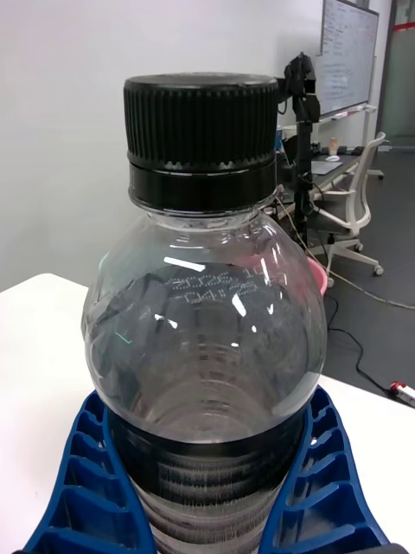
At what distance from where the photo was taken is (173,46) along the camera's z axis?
6.213 ft

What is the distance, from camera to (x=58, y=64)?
4.665 feet

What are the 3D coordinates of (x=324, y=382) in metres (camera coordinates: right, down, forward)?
(0.193, 0.164, 0.543)

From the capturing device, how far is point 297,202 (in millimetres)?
911

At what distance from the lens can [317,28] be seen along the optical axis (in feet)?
10.775

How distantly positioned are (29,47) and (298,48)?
2.605 meters

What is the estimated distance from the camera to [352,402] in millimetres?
501

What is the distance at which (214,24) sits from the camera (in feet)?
6.943

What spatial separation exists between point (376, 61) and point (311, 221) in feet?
14.127

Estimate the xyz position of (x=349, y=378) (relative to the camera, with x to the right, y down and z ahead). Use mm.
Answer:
(688, 468, 1596)

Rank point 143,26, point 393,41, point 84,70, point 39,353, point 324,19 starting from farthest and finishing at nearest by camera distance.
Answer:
1. point 393,41
2. point 324,19
3. point 143,26
4. point 84,70
5. point 39,353

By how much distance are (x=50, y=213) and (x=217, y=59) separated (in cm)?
153.8

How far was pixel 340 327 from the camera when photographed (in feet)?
6.347

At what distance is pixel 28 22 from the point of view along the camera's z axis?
1299 millimetres

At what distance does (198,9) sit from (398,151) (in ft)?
17.389

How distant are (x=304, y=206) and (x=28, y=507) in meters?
0.842

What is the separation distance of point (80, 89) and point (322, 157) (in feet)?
6.056

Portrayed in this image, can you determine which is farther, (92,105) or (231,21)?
(231,21)

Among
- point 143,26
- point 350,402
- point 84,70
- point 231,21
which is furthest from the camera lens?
point 231,21

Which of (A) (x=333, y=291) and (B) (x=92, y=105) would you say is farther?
(A) (x=333, y=291)

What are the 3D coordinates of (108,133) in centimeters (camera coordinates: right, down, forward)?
(-47.8, -73.0, 169.1)

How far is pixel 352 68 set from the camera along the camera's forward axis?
11.494 feet

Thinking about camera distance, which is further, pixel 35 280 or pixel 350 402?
pixel 35 280
